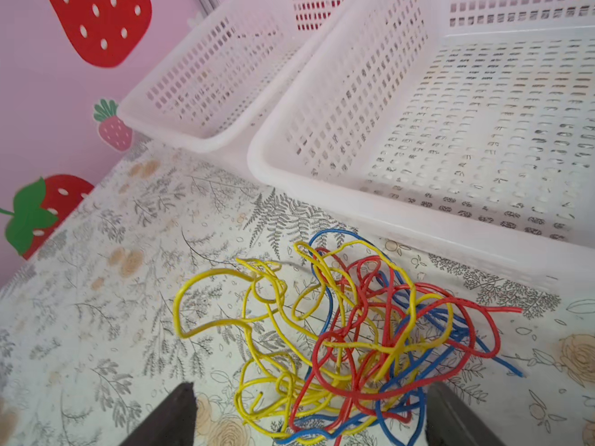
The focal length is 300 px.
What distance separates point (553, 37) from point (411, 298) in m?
0.313

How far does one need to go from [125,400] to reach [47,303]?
0.233 m

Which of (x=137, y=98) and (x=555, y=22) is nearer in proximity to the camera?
(x=555, y=22)

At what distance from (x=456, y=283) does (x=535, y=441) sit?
0.316 ft

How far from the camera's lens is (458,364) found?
19.5 cm

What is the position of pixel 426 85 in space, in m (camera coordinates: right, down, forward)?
(0.149, -0.149, 0.344)

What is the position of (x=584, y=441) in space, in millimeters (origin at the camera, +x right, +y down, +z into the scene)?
(156, 111, 154)

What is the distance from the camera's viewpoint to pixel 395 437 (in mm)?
190

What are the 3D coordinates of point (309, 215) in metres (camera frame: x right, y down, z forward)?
(0.013, -0.007, 0.320)

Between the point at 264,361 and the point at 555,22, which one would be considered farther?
the point at 555,22

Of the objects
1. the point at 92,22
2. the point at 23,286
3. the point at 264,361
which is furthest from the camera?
the point at 92,22

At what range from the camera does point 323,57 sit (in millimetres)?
265

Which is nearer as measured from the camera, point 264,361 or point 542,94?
point 264,361

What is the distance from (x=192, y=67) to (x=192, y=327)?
358mm

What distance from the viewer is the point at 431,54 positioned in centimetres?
36.6

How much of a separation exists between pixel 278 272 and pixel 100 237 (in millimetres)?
326

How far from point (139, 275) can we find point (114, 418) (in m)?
0.148

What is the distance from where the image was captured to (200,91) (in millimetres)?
480

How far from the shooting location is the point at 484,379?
186 millimetres

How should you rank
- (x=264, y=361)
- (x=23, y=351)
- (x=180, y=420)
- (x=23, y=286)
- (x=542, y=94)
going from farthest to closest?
1. (x=23, y=286)
2. (x=23, y=351)
3. (x=542, y=94)
4. (x=264, y=361)
5. (x=180, y=420)

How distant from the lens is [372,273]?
0.247 metres

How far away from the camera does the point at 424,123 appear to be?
31.3 cm

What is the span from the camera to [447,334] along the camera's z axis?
0.655 ft
